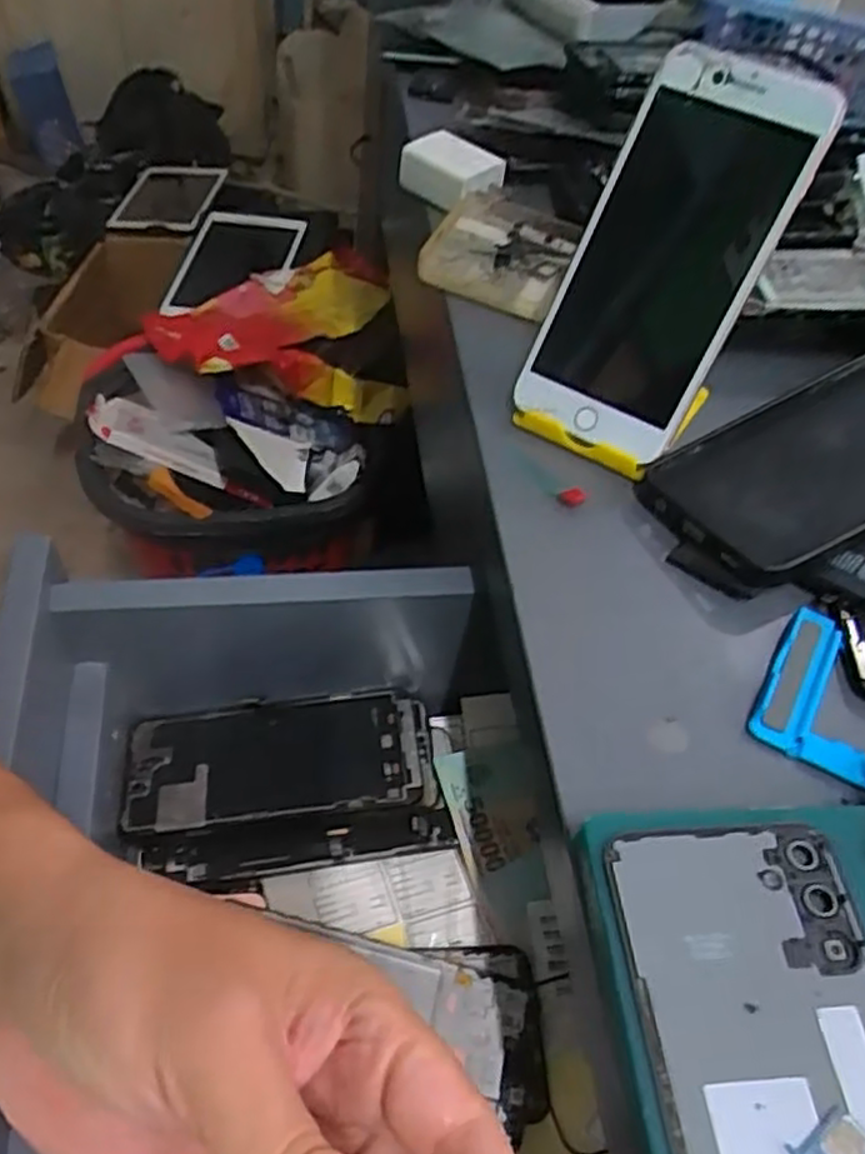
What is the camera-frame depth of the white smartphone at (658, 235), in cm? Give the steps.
Edge pixels: (766, 63), (570, 452)
True span across the line of sight ~ 18.5 cm
Span in the image = sqrt((766 - 570)**2 + (452 - 63)**2) = 436 px
Focal length ~ 840 px
Distance = focal length * true span / span in the image = 840 * 18.5 / 436 = 35.6 cm
